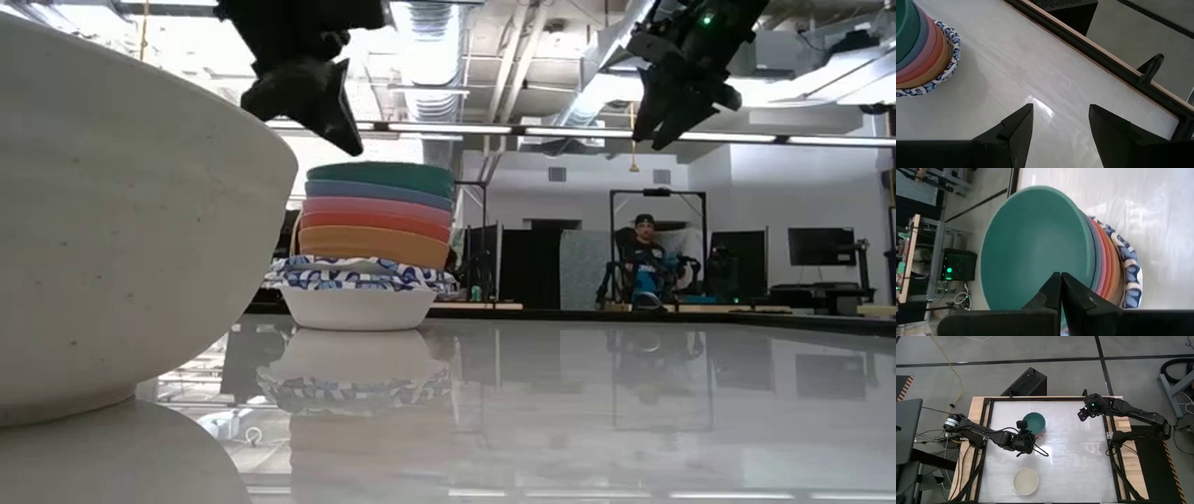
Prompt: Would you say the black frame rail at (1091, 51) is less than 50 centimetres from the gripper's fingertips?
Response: yes

